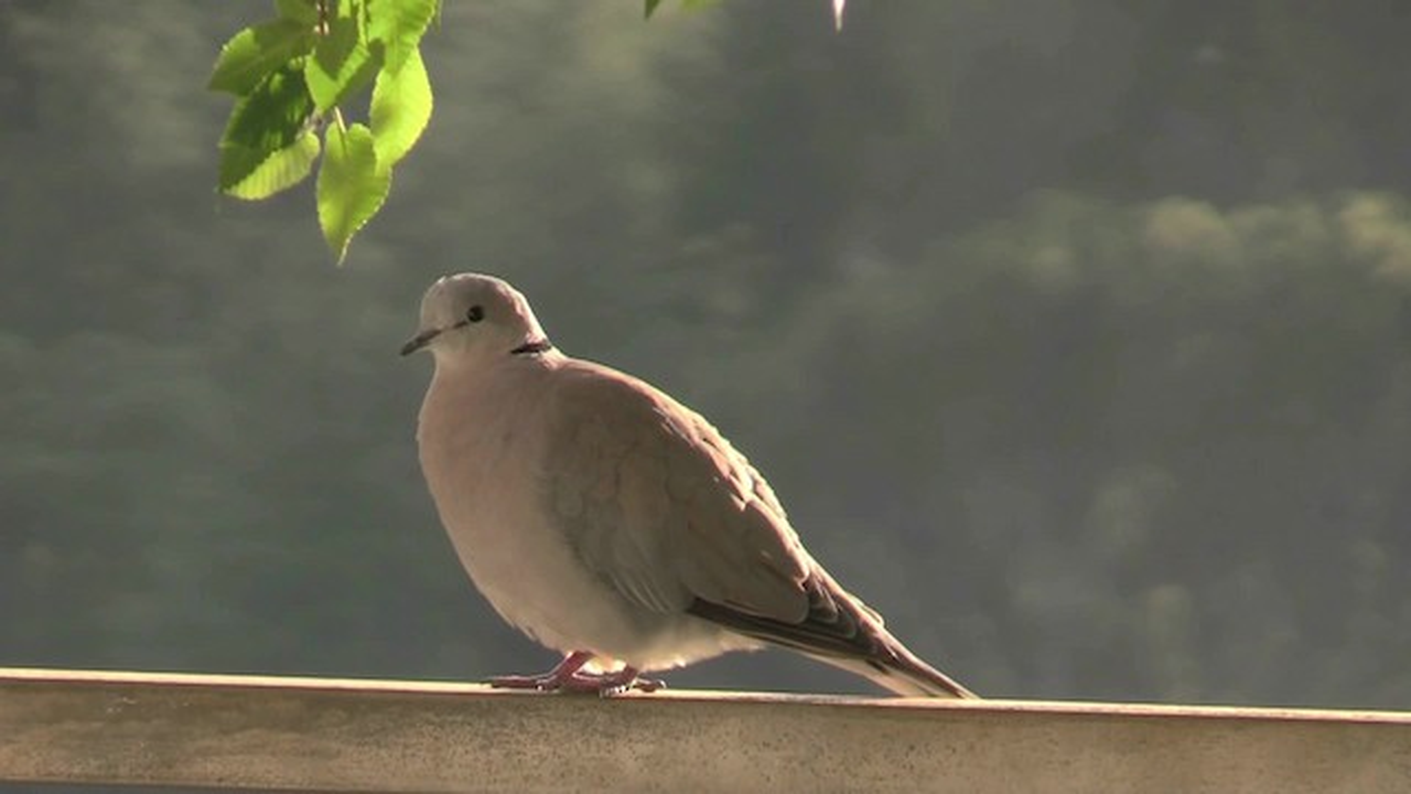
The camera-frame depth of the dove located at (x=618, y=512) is 150.5 cm.
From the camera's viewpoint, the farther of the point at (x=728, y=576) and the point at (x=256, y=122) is the point at (x=728, y=576).
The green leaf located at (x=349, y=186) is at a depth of 115.7 cm.
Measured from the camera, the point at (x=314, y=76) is 112.0 cm away.
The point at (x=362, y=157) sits 115.8 cm from the camera.
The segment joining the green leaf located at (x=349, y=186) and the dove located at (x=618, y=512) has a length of 38.3 cm.
